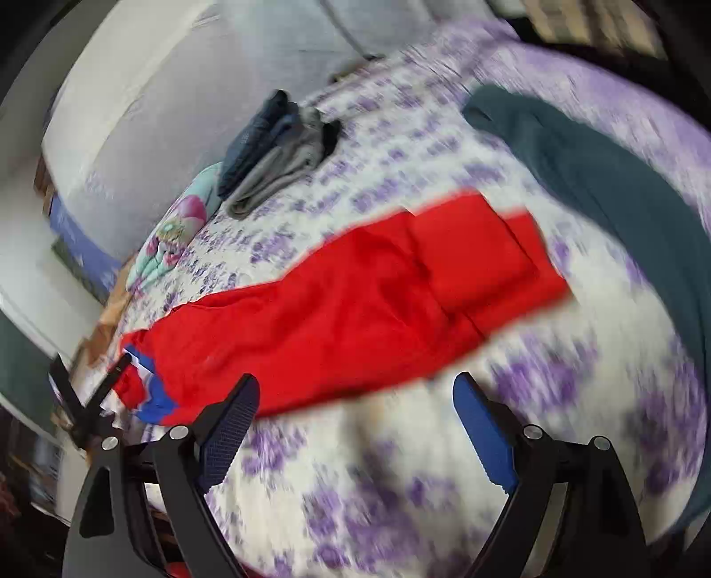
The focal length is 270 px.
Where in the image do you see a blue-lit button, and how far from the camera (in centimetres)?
Not in frame
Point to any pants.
(x=355, y=302)
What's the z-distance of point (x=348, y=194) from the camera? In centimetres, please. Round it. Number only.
32
